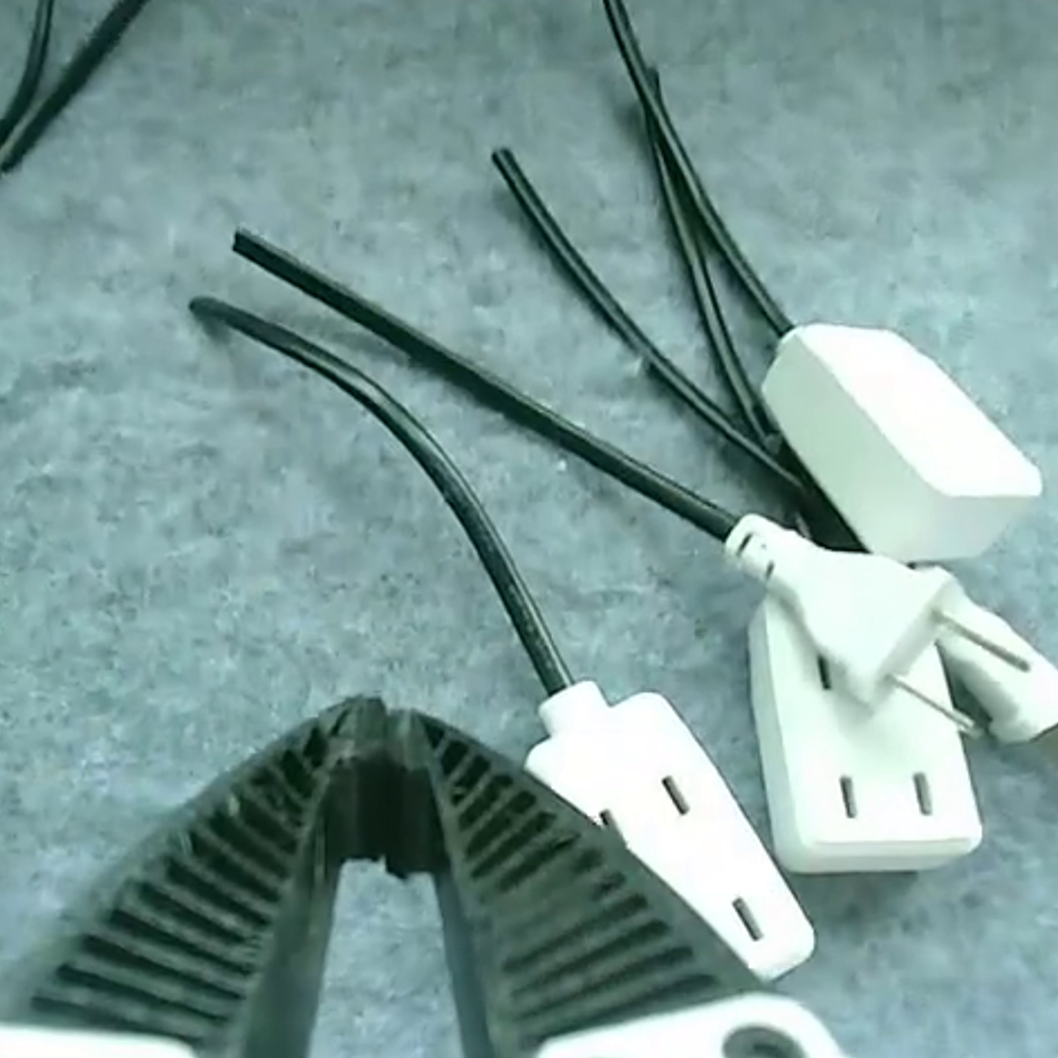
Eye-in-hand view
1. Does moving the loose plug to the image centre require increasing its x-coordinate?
no
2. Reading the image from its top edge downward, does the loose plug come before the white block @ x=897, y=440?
no
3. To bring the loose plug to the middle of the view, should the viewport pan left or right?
right
